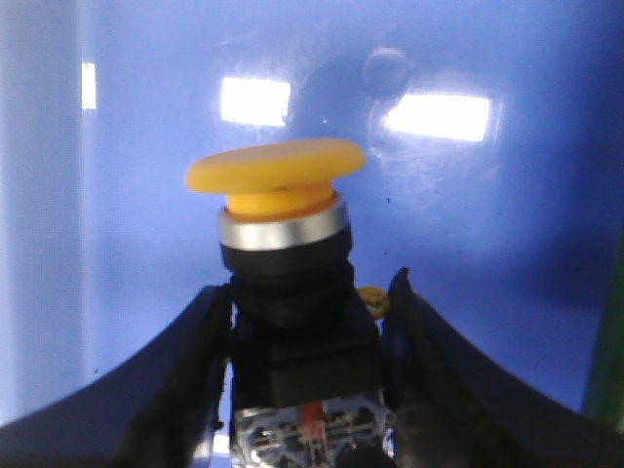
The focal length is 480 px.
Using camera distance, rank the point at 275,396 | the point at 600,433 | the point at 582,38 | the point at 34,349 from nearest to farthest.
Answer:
1. the point at 600,433
2. the point at 275,396
3. the point at 582,38
4. the point at 34,349

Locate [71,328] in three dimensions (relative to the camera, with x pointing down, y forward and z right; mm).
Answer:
(42, 180, -89)

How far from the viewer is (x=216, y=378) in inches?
3.57

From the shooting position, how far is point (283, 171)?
0.323 ft

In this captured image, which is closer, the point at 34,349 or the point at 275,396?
the point at 275,396

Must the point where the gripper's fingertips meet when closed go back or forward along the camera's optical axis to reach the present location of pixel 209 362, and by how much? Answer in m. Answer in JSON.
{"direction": "back", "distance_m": 0.033}

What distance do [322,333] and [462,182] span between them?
84mm

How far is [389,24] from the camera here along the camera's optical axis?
5.98 inches

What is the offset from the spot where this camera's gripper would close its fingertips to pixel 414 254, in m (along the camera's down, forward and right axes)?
(-0.019, 0.052, 0.036)

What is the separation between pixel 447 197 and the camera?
0.532ft

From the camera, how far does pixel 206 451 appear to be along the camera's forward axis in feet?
0.279

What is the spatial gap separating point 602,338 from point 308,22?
12.3cm

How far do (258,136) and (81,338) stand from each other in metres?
0.103

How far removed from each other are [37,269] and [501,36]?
16.9 cm

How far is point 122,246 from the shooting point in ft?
0.579

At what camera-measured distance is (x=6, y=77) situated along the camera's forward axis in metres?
0.140

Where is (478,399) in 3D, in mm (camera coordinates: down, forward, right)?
(26, 69, 24)

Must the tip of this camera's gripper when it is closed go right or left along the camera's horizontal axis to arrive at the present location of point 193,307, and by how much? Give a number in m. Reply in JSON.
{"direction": "left", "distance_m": 0.024}

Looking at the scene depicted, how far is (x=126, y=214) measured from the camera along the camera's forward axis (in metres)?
0.174

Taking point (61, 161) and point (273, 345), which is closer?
point (273, 345)

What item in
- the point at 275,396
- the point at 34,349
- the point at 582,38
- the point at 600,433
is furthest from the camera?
the point at 34,349

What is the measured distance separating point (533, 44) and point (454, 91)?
0.086 ft

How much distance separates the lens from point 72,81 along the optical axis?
158mm

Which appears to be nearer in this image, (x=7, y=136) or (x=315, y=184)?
(x=315, y=184)

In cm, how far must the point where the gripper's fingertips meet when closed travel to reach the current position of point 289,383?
2.0

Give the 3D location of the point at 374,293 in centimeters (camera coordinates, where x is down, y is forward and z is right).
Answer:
(1.9, 11.8, 1.5)

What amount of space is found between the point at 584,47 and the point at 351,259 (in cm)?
9.8
